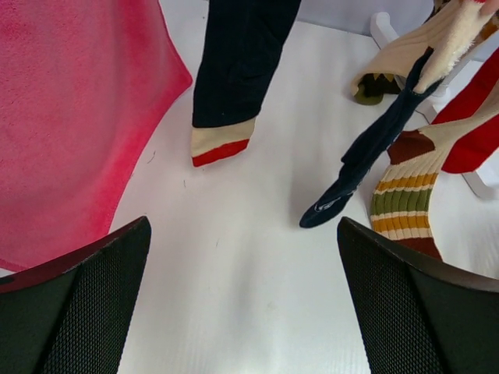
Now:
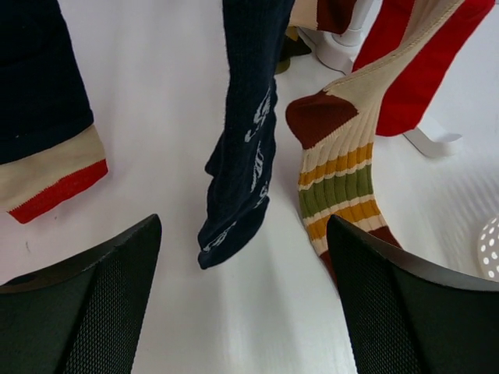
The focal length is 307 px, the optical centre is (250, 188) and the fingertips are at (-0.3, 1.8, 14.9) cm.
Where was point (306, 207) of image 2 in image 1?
[375, 207]
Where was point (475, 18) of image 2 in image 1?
out of view
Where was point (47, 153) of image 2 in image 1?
[229, 127]
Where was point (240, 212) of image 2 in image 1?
[345, 192]
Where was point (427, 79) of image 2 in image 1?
[492, 137]
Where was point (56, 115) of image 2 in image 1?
[246, 107]
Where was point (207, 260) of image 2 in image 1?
[310, 220]
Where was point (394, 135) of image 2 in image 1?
[455, 173]
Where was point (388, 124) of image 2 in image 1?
[453, 163]
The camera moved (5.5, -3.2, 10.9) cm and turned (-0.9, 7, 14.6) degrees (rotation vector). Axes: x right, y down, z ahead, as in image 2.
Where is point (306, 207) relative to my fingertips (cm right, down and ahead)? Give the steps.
Same point in image 1: (375, 207)
Lens distortion: small
With the camera's turn undone = (375, 207) rotated by (0.9, -7, -14.6) degrees = (334, 175)
Shift in y = 175 − 207 = -32 px
Pixels from centre = 175 − 188 = -13 px
Depth = (focal length × move down − pixels from centre × move ahead) ÷ shift = (307 × (-3.2) − (-13) × 10.9) ÷ (-32) = (-982.4 − (-141.7)) ÷ (-32) = -840.7 ÷ (-32) = 26.3 cm
Right of the camera = (x − centre x) × depth ÷ focal length = (306 − 250) × 26.3 ÷ 307 = 4.8 cm
Down from the camera = (y − centre y) × depth ÷ focal length = (207 − 188) × 26.3 ÷ 307 = 1.6 cm
From the fingertips = (right, down, depth) − fingertips = (4.8, 1.6, 26.3) − (-0.3, 1.8, 14.9) = (5.1, -0.2, 11.4) cm
Would closing now pinch that exact spot? no
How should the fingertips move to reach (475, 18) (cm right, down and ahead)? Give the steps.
Same point in image 1: out of view, so can't triangulate
Depth ≈ 20.4 cm
Right of the camera ≈ 15.2 cm
Down from the camera ≈ -11.5 cm
From the fingertips = (right, down, depth) − fingertips = (15.2, -11.5, 20.4) − (-0.3, 1.8, 14.9) = (15.5, -13.3, 5.5) cm
Would closing now pinch that exact spot? no
